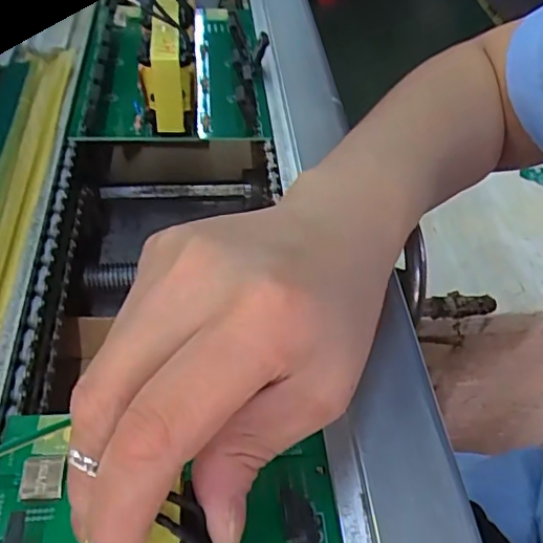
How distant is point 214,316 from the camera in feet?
0.472

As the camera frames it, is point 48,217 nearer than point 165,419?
No

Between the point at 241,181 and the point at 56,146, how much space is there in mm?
139

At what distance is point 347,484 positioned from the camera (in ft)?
0.690

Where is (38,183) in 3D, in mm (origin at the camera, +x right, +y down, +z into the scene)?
(-124, -47, 309)

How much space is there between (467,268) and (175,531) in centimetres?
55.9

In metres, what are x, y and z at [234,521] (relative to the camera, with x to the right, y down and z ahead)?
(-0.010, 0.068, 0.158)

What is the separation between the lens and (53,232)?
11.85 inches

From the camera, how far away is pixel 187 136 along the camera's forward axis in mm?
359

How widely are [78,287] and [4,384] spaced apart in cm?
14.6

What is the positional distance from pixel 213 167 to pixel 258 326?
1.048 feet

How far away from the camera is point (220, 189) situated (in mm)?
433

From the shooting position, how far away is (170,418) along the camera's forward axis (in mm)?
134

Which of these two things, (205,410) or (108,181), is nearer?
(205,410)

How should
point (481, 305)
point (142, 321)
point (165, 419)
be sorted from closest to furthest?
point (165, 419) < point (142, 321) < point (481, 305)

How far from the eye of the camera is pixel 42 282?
0.277 metres

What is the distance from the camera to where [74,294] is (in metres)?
0.378

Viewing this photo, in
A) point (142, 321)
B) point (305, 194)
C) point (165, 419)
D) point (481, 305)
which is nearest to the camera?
point (165, 419)

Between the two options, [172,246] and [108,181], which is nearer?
[172,246]

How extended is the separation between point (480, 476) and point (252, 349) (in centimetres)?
31.2

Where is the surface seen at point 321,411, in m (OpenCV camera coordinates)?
(0.014, 0.041, 0.169)

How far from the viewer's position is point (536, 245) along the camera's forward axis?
0.668 m

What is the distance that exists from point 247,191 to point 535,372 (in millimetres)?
475
